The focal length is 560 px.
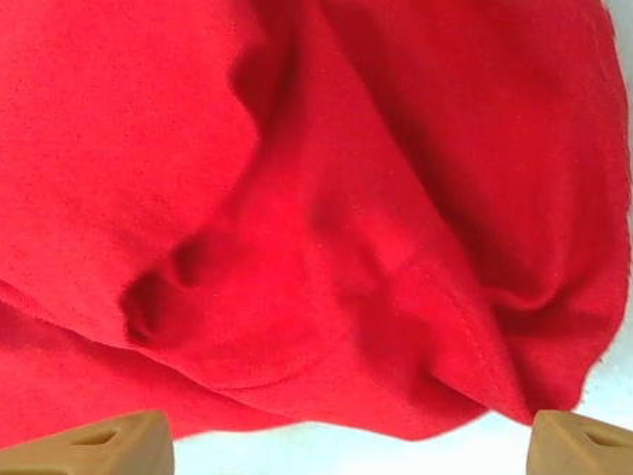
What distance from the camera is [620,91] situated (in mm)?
121

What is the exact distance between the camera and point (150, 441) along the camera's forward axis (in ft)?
0.286

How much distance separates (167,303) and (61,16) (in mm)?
103

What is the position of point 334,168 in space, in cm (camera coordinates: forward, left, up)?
(14.0, -0.5, 1.7)

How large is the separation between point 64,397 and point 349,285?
12.5 cm

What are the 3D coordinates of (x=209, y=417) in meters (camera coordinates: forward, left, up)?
(0.181, 0.034, -0.057)

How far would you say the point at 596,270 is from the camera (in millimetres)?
128

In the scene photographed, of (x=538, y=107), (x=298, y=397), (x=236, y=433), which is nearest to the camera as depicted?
(x=538, y=107)

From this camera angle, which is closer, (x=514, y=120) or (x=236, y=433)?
(x=514, y=120)

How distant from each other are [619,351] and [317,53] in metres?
0.107

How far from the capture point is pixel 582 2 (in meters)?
0.120

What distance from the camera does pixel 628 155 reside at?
12.3cm

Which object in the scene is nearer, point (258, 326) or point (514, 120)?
point (514, 120)

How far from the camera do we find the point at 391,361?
0.461 ft

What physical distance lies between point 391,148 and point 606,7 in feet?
0.190

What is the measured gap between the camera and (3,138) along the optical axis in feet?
0.663

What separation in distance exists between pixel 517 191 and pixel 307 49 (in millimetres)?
63

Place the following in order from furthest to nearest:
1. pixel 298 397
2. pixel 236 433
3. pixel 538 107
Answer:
pixel 236 433 → pixel 298 397 → pixel 538 107

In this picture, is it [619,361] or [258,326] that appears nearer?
[619,361]

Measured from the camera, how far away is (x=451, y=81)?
135 millimetres

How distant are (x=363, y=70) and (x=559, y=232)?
0.062 meters

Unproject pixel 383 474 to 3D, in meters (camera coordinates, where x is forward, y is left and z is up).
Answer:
(0.172, -0.021, -0.073)

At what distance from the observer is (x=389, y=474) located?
171 millimetres
